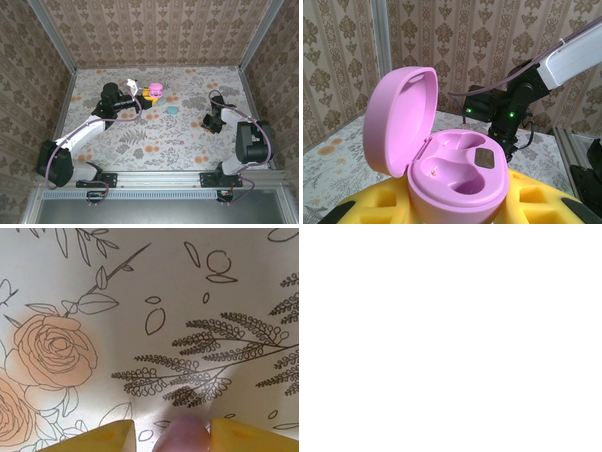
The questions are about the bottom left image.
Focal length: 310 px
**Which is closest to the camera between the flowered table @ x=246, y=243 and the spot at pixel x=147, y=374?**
the flowered table @ x=246, y=243

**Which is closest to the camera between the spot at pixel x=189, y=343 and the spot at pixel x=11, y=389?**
the spot at pixel x=189, y=343

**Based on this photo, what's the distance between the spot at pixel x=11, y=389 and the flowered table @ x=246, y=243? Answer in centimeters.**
8.9 centimetres

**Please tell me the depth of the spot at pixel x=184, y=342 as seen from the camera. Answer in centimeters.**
8.6 centimetres

